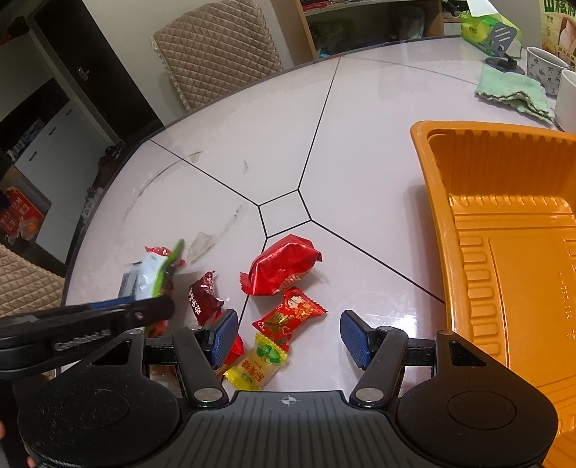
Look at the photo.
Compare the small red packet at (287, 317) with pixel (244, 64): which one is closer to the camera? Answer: small red packet at (287, 317)
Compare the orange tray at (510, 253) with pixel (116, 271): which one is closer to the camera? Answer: orange tray at (510, 253)
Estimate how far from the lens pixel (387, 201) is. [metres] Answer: 0.244
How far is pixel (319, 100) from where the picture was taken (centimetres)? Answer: 38.5
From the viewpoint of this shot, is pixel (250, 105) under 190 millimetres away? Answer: no
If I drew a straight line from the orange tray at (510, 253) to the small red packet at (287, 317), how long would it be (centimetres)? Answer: 19.1
